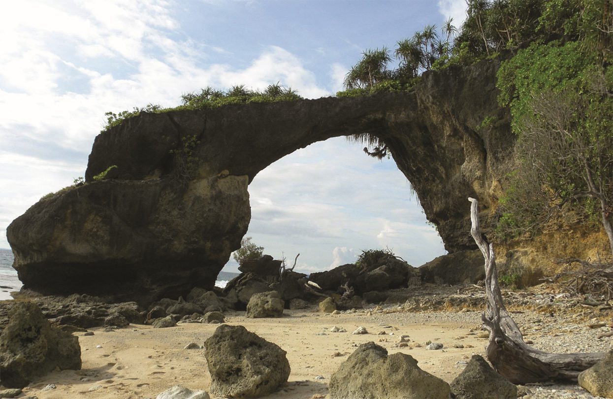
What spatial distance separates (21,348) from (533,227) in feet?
41.8

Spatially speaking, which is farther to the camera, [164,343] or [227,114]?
[227,114]

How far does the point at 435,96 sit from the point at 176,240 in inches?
478

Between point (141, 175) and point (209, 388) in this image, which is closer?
point (209, 388)

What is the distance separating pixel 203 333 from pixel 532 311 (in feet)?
26.5

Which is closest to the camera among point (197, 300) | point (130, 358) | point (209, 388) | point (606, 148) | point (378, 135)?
point (209, 388)

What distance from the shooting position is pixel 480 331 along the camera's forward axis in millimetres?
9664

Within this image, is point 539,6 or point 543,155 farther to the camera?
point 539,6

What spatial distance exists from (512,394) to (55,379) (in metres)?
6.40

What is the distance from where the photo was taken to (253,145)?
68.2 ft

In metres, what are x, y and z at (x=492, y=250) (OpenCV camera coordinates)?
(2.37, 0.66, 5.91)

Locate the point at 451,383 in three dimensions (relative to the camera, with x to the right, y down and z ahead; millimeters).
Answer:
(1553, 1978, 4973)

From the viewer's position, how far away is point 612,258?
11.5 meters

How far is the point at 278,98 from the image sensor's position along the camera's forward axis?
819 inches

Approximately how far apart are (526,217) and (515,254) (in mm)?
2869

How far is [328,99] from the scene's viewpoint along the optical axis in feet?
66.9

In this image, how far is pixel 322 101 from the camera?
20.4 meters

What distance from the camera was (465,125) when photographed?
1833 cm

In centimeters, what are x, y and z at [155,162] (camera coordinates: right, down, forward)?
(-646, -159, 1988)

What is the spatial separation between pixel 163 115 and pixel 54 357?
1389 centimetres

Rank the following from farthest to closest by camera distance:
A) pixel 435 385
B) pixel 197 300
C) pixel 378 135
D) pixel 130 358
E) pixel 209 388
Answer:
pixel 378 135, pixel 197 300, pixel 130 358, pixel 209 388, pixel 435 385

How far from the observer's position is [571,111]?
12.3m

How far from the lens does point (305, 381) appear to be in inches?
241
